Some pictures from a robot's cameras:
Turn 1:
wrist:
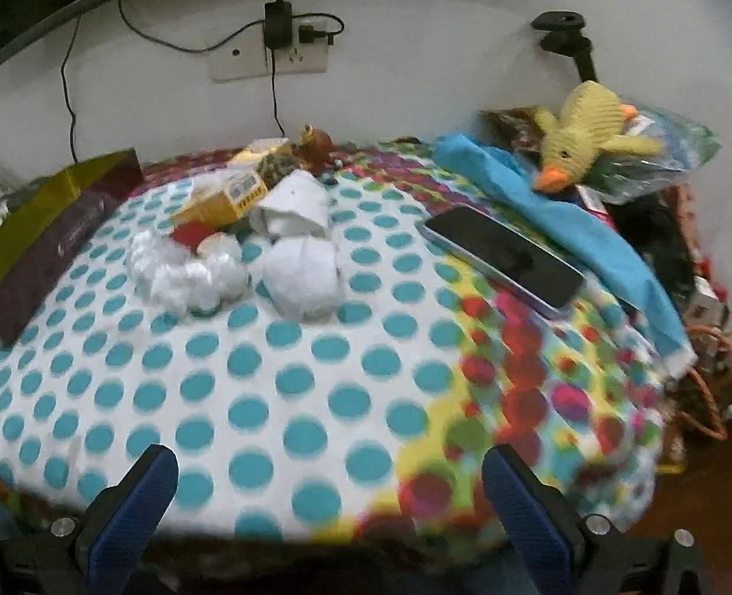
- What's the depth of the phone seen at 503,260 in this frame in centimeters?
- 29.3 centimeters from the camera.
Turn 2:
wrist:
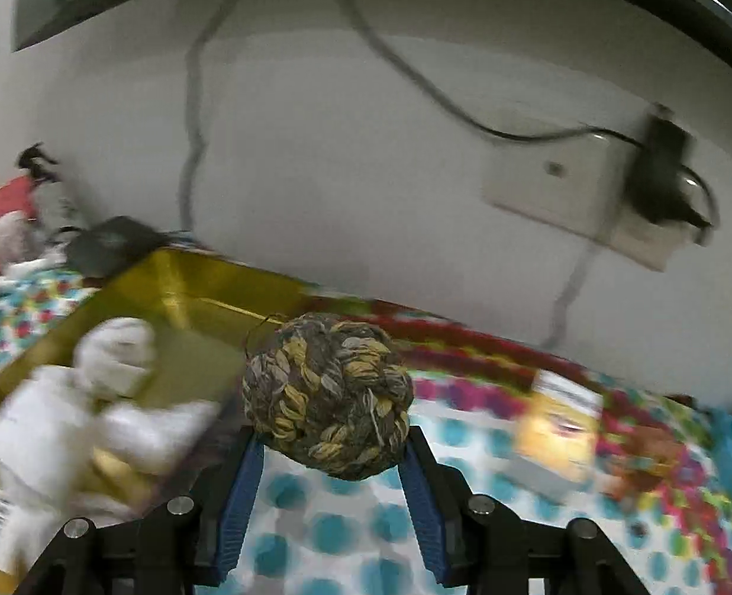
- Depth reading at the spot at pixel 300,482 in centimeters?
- Its depth is about 18.6 centimeters.
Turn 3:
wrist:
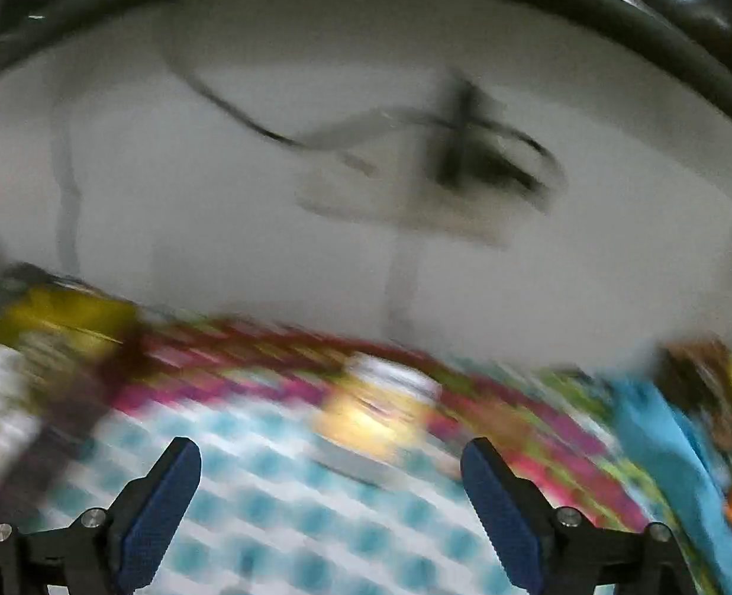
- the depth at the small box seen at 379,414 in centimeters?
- It's 21.9 centimeters away.
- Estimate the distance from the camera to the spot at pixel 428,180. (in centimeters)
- Estimated at 26.8 centimeters.
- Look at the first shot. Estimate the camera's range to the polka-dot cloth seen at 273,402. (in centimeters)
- The depth is 19.8 centimeters.
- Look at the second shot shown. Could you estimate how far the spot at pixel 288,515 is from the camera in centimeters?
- Looks like 16.7 centimeters.
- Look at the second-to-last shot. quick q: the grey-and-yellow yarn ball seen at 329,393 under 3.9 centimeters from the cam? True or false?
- False
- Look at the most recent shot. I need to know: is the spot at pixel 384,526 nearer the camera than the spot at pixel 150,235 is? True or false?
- True
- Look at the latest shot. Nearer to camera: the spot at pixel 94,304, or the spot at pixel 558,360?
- The spot at pixel 94,304 is in front.
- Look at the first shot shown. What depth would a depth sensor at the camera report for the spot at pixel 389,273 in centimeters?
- I'd estimate 28.8 centimeters.
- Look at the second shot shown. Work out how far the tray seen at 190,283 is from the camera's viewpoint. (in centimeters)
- 29.6 centimeters.
